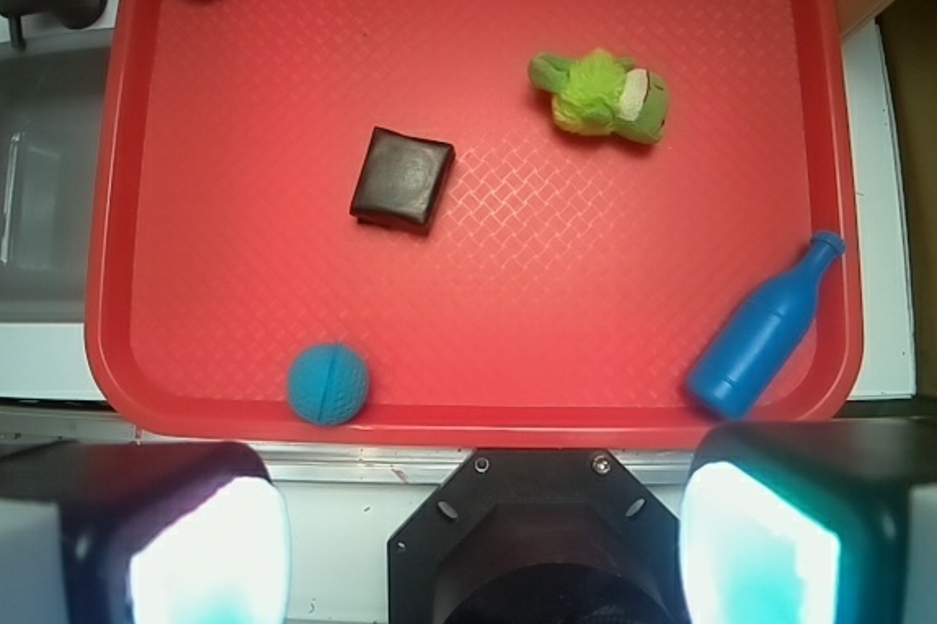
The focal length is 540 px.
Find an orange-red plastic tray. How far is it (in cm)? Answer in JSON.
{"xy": [580, 265], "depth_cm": 32.4}
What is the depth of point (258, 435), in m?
0.301
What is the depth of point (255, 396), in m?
0.319
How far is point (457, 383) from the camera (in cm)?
31.7
